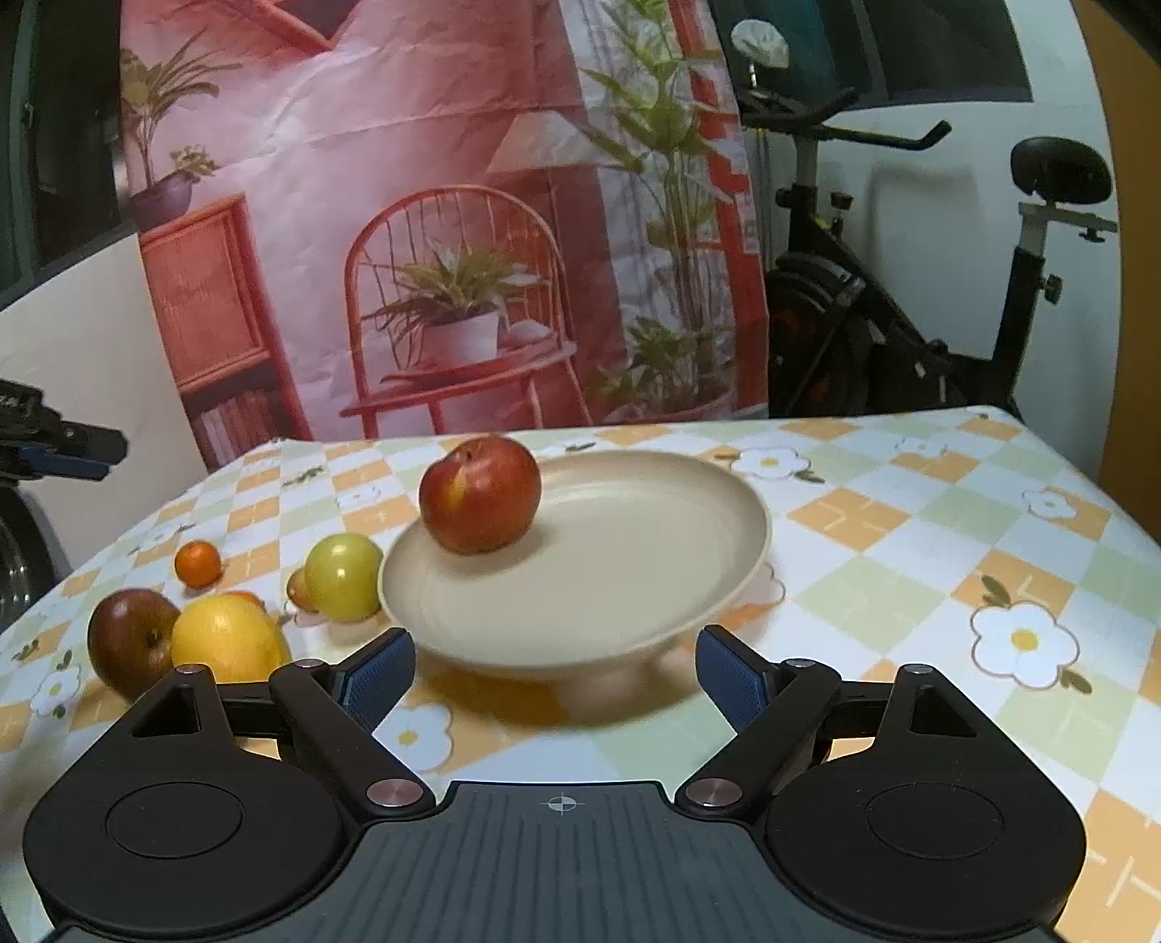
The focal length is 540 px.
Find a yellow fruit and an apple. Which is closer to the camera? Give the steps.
Yellow fruit: pixel (223, 633), depth ~ 19.9 cm
Apple: pixel (481, 492), depth ~ 27.6 cm
Depths: 19.9 < 27.6
Closer: yellow fruit
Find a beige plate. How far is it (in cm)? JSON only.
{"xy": [638, 545], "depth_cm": 28.2}
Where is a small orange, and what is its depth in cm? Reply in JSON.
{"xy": [199, 561], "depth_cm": 32.6}
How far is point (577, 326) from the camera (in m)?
1.010
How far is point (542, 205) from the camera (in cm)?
89.0
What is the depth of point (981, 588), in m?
0.192
